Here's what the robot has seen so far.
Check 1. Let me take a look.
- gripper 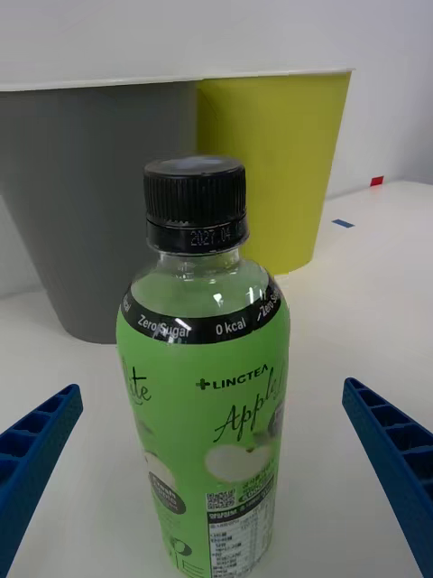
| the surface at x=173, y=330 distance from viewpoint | 103 mm. |
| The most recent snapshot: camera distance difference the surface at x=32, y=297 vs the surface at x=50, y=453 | 327 mm. |
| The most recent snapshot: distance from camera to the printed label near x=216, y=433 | 117 mm. |
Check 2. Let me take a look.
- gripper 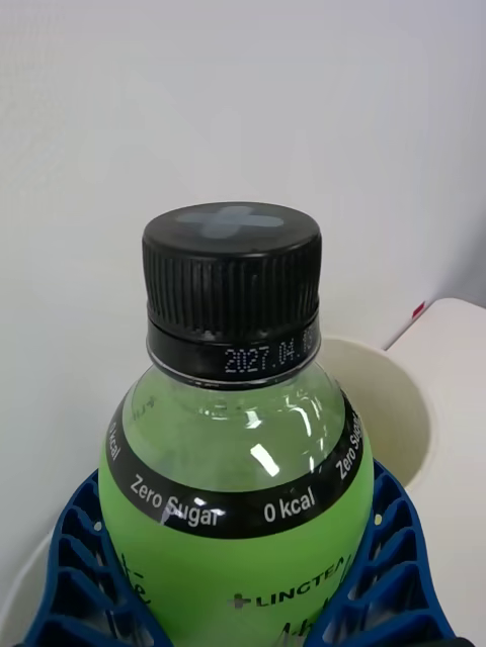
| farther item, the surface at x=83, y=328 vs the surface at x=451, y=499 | The surface at x=451, y=499. |
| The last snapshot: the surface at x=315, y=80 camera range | 330 mm. |
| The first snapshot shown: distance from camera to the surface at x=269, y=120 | 349 mm. |
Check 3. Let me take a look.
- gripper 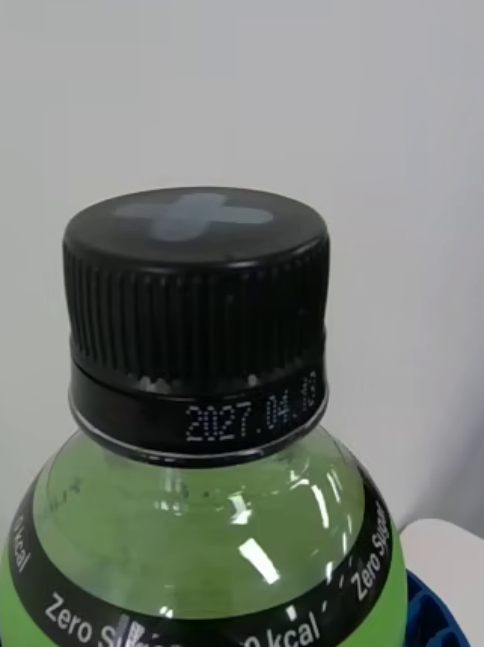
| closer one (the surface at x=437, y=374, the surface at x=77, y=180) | The surface at x=77, y=180. |
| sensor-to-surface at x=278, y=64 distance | 235 mm. |
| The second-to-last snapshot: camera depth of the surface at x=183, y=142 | 278 mm. |
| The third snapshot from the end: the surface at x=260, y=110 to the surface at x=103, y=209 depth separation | 66 mm. |
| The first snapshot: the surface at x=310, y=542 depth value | 197 mm. |
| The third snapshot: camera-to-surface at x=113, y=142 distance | 189 mm. |
